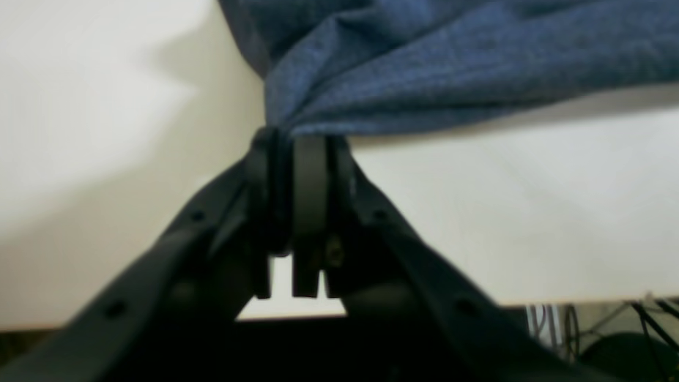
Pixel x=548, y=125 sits 16.6 cm from the camera.
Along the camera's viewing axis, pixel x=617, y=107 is 16.4 cm out.
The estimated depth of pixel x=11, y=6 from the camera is 17.1 cm.
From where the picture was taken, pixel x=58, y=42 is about 16.9 cm away.
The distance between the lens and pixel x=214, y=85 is 16.4 cm.
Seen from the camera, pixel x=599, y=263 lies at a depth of 17.1 cm.
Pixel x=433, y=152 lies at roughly 17.1 cm from the camera.
